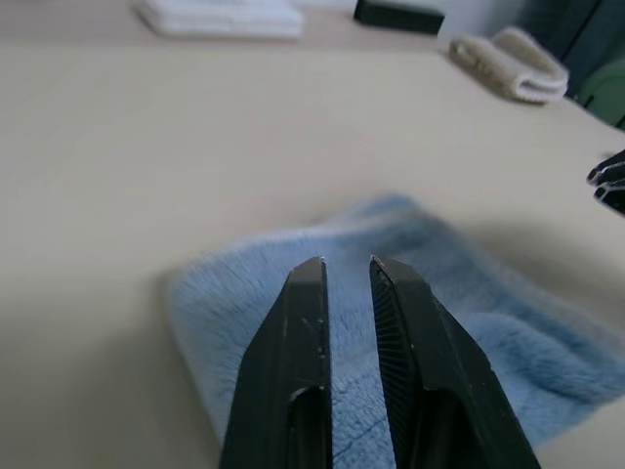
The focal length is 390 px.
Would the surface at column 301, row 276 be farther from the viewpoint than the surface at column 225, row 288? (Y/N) N
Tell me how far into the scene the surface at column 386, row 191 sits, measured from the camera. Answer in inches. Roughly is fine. 11
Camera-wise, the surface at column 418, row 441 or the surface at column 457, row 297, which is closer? surface at column 418, row 441
